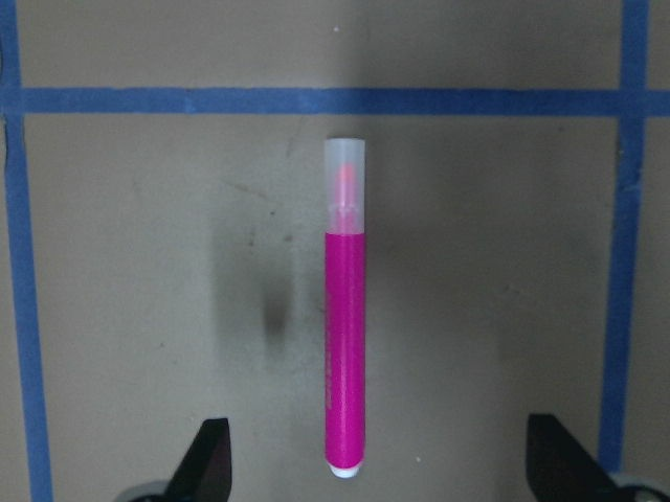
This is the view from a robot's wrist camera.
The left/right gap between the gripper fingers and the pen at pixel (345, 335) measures 0.010m left.
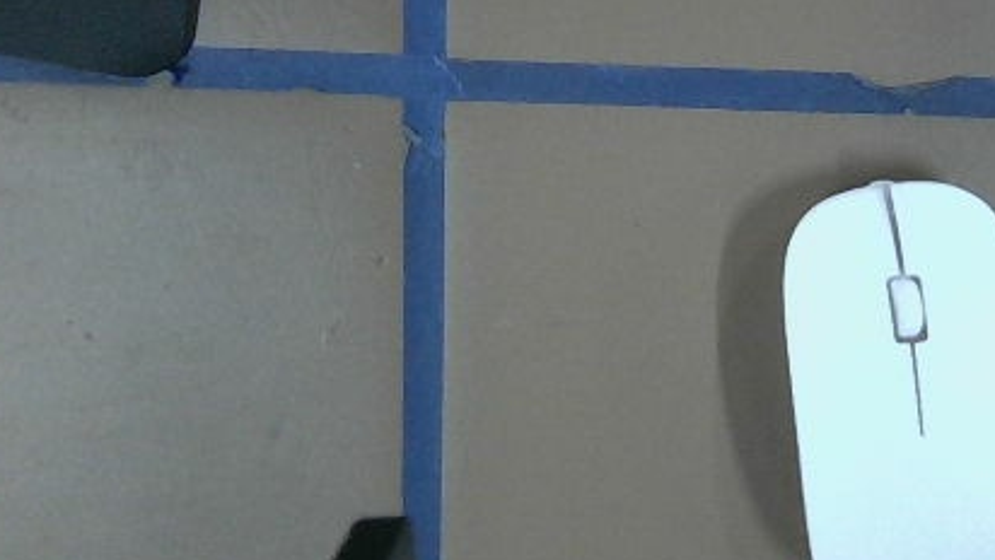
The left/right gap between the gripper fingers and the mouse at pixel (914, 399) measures 0.045m right.
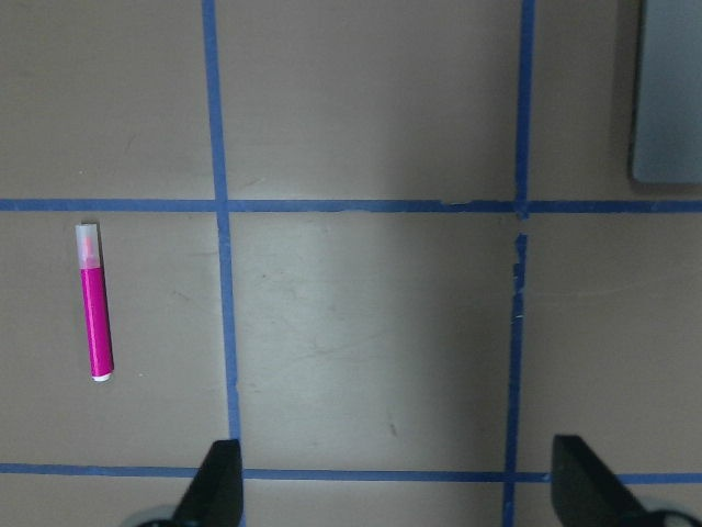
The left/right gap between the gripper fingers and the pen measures 0.228m left.
